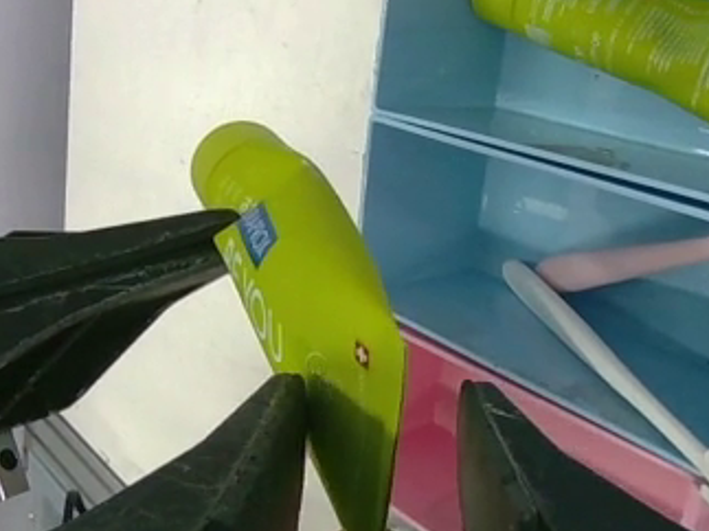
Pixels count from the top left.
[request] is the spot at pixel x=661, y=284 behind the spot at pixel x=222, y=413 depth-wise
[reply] no
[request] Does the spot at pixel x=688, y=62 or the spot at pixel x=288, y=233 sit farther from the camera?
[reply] the spot at pixel x=688, y=62
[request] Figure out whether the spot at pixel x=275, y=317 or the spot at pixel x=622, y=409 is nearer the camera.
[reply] the spot at pixel x=275, y=317
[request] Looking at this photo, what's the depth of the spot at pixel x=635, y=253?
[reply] 10.6 inches
